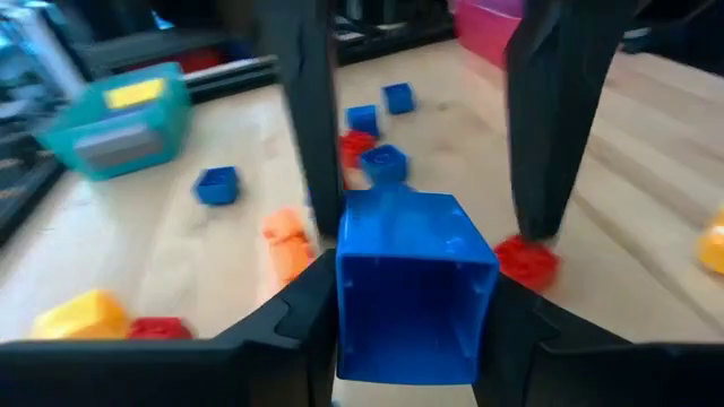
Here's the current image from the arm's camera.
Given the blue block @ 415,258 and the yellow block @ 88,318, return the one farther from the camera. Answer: yellow block
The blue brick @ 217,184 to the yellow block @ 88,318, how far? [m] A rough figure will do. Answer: 0.14
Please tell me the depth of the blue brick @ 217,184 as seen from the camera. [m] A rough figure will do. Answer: 0.33
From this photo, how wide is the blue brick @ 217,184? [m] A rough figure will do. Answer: 0.04
